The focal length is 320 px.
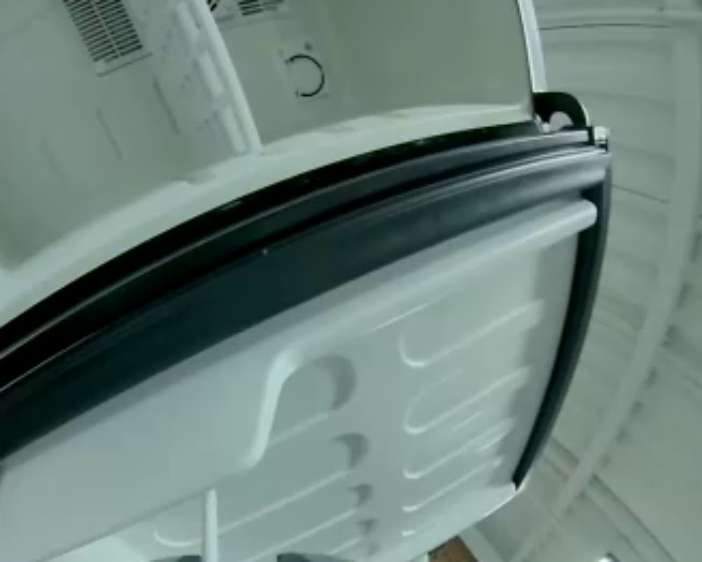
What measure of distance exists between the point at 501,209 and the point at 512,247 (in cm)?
1.9

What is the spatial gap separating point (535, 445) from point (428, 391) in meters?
0.213

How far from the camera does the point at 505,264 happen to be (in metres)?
0.175

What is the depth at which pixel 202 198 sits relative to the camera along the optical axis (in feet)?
0.482

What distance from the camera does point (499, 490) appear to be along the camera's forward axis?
32.1 cm

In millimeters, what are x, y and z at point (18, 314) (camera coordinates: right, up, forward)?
(-151, -3, 102)

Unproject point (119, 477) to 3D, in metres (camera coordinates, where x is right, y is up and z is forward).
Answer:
(-0.072, -0.061, 0.072)

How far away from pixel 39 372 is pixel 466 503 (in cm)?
38.1

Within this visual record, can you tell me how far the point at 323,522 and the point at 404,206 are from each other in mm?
208

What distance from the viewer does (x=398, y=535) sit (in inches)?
10.00

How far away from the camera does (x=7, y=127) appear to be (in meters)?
0.201

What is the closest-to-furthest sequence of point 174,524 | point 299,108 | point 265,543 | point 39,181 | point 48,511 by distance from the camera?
point 48,511 → point 174,524 → point 265,543 → point 39,181 → point 299,108

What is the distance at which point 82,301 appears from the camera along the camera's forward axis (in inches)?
3.69

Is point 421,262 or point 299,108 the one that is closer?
point 421,262

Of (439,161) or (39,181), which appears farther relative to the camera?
(39,181)

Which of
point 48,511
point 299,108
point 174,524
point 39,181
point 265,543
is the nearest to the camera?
point 48,511

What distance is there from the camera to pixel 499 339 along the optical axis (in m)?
0.221

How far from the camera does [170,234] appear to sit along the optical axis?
5.38 inches

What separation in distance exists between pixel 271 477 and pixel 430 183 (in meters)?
0.169

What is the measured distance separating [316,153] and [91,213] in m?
0.248

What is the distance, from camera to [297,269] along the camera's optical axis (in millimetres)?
128

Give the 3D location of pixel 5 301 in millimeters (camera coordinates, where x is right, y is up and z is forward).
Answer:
(-163, 5, 103)
